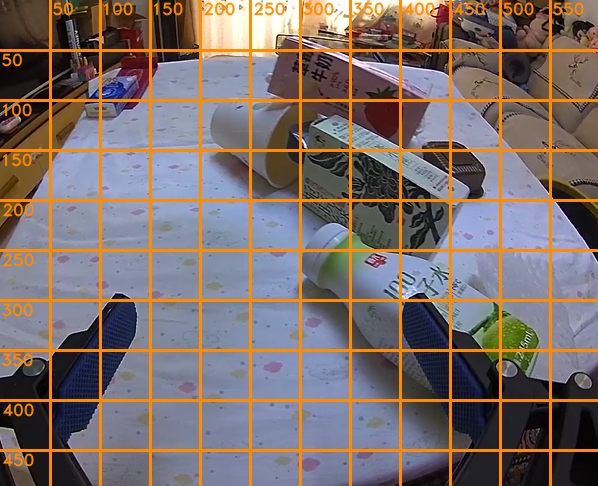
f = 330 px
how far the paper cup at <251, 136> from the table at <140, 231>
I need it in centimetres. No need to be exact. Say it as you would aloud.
twelve centimetres
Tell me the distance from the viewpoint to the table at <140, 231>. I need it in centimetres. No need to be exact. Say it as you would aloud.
twenty-three centimetres
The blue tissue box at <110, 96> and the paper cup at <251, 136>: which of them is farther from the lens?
the blue tissue box
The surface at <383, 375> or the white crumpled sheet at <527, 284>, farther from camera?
the white crumpled sheet at <527, 284>
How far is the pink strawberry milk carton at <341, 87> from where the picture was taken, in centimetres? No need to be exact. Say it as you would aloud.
twenty-three centimetres
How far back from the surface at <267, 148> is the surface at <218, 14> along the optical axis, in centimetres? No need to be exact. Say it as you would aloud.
two hundred three centimetres
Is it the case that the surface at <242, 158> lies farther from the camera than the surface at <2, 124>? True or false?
false
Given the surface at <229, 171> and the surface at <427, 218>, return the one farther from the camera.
the surface at <229, 171>
